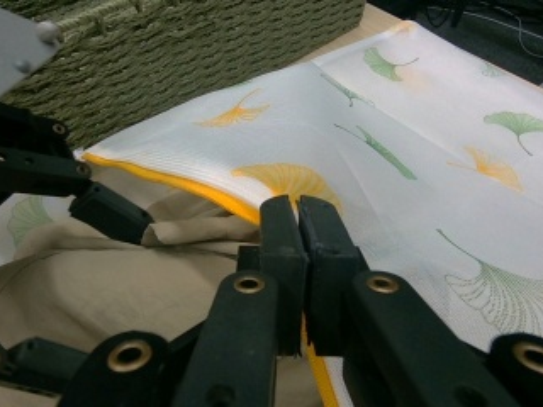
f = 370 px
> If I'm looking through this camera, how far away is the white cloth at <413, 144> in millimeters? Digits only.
313
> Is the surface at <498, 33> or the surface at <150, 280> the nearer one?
surface at <150, 280>
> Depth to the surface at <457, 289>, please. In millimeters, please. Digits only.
238
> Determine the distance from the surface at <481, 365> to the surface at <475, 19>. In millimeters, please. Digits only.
2059
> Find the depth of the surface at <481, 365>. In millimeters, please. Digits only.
52
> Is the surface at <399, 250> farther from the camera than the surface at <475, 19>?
No
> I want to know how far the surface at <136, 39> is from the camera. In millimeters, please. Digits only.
246
